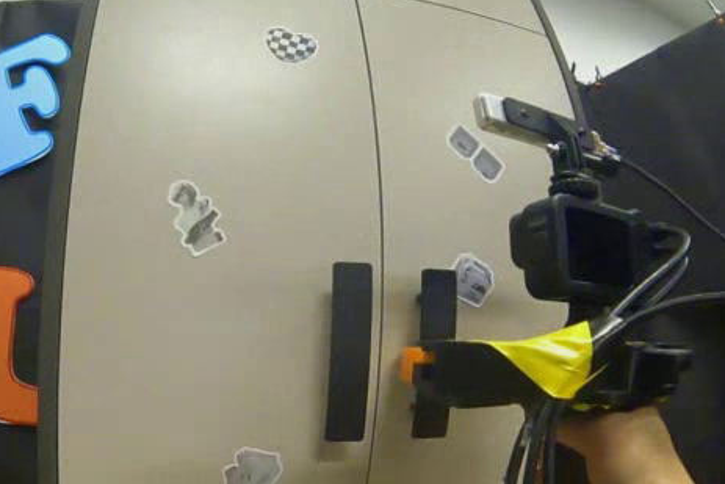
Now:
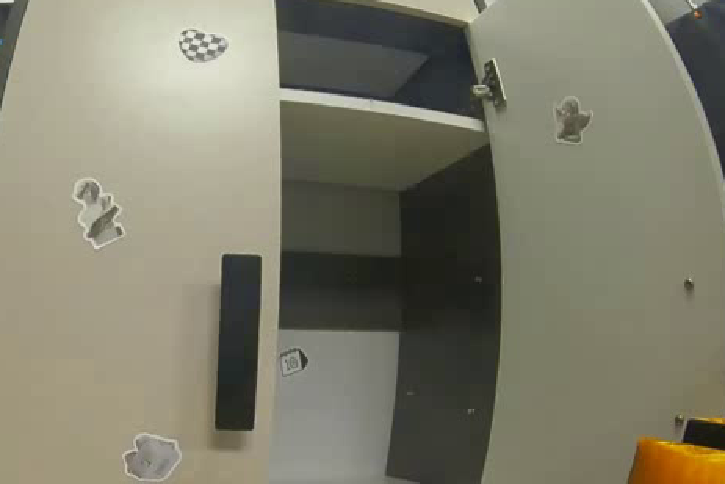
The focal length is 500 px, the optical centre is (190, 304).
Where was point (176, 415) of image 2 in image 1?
[282, 428]
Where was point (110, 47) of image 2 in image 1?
[196, 43]
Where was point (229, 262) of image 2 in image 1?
[340, 270]
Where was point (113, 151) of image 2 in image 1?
[208, 152]
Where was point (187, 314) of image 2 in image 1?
[290, 323]
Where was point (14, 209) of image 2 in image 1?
[105, 211]
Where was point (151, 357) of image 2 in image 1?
[254, 369]
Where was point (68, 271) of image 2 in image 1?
[166, 279]
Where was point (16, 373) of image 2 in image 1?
[109, 388]
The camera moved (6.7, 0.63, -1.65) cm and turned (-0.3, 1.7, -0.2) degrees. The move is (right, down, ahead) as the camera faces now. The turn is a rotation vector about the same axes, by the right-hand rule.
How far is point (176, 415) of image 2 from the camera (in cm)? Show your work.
In image 1: (282, 428)
Lens distortion: too large to triangulate
Estimated depth: about 38.7 cm
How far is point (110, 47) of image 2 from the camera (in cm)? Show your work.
In image 1: (196, 43)
Lens distortion: too large to triangulate
Estimated depth: about 39.4 cm
